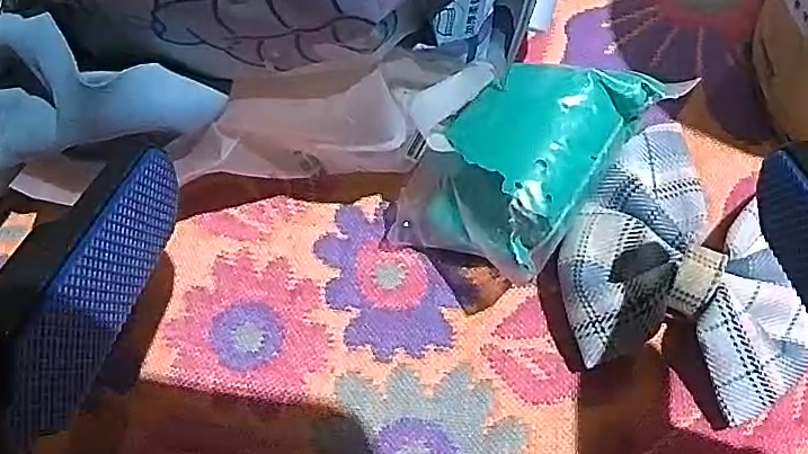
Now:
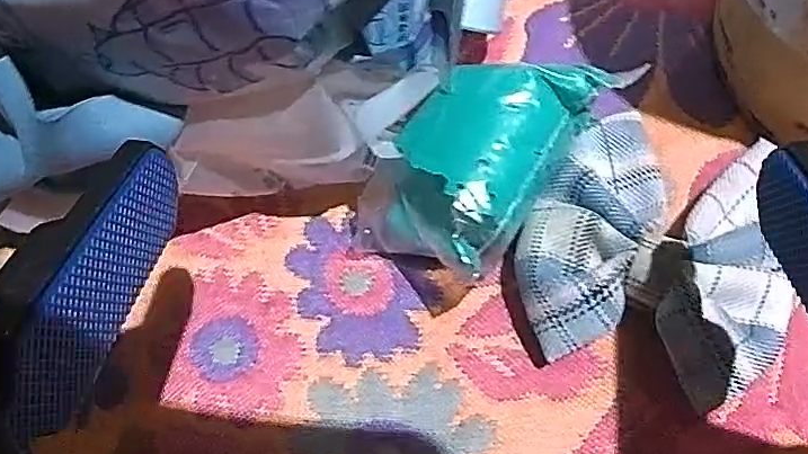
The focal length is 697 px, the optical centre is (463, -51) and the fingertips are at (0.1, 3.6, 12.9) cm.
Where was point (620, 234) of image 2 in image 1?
[665, 244]
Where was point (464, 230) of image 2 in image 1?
[519, 230]
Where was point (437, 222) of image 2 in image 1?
[490, 220]
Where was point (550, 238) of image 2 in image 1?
[596, 243]
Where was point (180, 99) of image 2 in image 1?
[228, 74]
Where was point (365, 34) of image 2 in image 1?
[434, 23]
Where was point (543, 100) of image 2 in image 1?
[600, 105]
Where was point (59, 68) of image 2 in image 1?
[96, 29]
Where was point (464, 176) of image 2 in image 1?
[522, 175]
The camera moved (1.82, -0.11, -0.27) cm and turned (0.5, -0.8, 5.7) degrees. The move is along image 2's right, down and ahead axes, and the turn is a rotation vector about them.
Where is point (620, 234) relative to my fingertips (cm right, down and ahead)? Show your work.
Same point in image 1: (665, 244)
Lens distortion: too large to triangulate
Estimated depth ≈ 14.0 cm
Right of the camera ≈ 3.4 cm
Down from the camera ≈ 6.2 cm
From the fingertips = (right, down, depth) − fingertips = (3.4, 6.2, 14.0) − (0.1, 3.6, 12.9) = (3.3, 2.6, 1.1) cm
Between the fingers? no
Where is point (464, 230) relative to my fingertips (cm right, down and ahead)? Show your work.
Same point in image 1: (519, 230)
Lens distortion: noticeable, but triangulation still works here
Corrected for the turn = (519, 230) rotated by (-0.5, 0.8, -5.7) degrees = (557, 230)
Disparity in x = 557 − 464 = 93 px
Pixels from centre = 557 − 463 = 94 px
Depth = (focal length × move right − pixels from centre × move ahead) / disparity = (697 × 1.82 − 94 × (-0.27)) / 93 = (1268.54 − (-25.38)) / 93 = 1293.92 / 93 = 13.9 cm
Right of the camera ≈ 0.0 cm
Down from the camera ≈ 6.0 cm
From the fingertips = (right, down, depth) − fingertips = (0.0, 6.0, 13.9) − (0.1, 3.6, 12.9) = (-0.1, 2.4, 1.0) cm
Between the fingers? no
